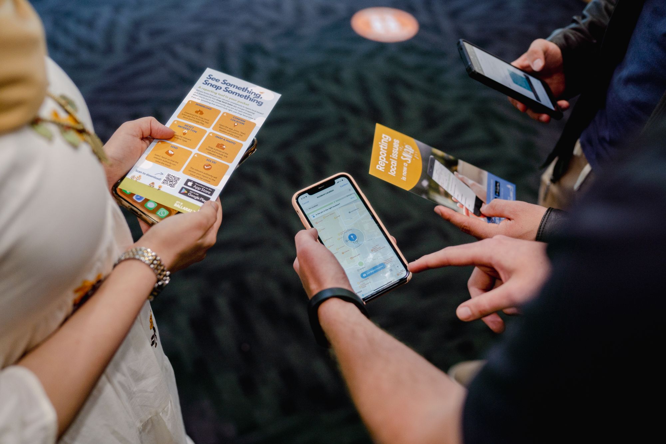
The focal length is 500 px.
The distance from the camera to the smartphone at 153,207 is 19.9 in.
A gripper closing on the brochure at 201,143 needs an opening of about 3.5 in.
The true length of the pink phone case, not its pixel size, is 6.1 in.
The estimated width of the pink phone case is 2.9 in.
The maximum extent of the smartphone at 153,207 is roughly 5.7 in.
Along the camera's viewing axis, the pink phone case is 23.5 in out.
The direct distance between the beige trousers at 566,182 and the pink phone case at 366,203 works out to 11.9 in.
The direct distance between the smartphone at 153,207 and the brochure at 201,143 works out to 3.6 in.
